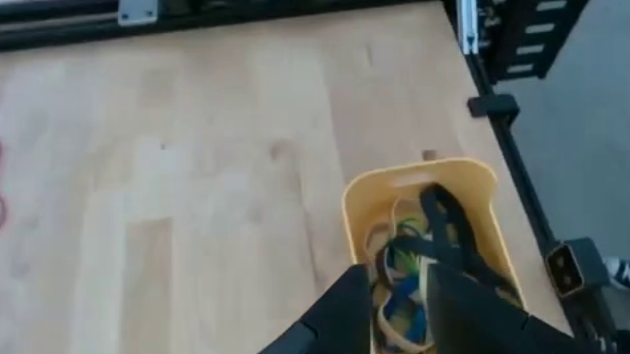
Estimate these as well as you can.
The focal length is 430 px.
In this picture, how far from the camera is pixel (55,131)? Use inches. roughly 21.2in
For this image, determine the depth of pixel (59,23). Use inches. roughly 24.3in
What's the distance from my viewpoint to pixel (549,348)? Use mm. roughly 58mm
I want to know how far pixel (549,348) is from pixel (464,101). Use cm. roughly 49.9cm
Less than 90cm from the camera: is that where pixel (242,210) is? yes
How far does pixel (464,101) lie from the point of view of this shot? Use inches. roughly 20.4in
